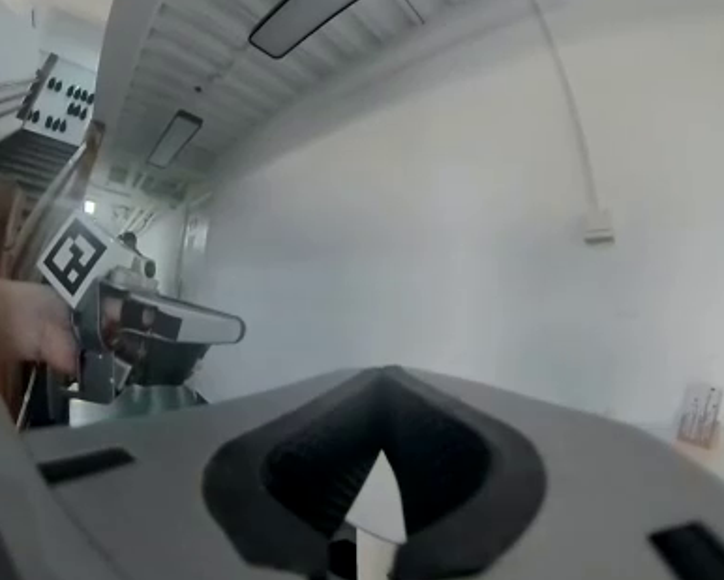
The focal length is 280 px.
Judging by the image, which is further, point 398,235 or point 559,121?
point 398,235

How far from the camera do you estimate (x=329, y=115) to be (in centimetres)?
156.9

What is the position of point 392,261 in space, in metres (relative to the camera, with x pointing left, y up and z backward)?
(-0.130, 0.116, -1.184)

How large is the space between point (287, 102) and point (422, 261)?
186.6 centimetres

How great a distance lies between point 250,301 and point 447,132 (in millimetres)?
1638

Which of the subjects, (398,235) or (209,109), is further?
(209,109)

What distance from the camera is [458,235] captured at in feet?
3.266

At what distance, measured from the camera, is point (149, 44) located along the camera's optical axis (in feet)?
3.972

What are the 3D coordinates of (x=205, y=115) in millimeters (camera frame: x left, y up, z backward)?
(1515, 1562, -2143)

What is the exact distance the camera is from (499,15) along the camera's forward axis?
0.836 metres

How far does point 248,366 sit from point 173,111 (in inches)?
92.90

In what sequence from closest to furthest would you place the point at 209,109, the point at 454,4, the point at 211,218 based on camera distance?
the point at 454,4
the point at 209,109
the point at 211,218

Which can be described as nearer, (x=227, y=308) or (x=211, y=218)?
(x=227, y=308)

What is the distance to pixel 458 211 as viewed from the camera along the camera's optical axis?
0.997 meters

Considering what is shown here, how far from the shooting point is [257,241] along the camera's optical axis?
6.404ft

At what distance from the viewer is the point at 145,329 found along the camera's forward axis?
8.76 inches

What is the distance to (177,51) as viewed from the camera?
1.327 metres

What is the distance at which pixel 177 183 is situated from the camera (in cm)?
343.6

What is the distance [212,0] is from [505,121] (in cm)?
173.0

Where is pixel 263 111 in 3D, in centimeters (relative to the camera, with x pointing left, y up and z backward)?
(90.8, 154.0, -211.7)

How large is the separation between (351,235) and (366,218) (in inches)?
4.60

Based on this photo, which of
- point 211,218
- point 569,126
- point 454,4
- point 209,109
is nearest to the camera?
point 569,126

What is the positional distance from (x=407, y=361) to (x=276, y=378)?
3.003 feet
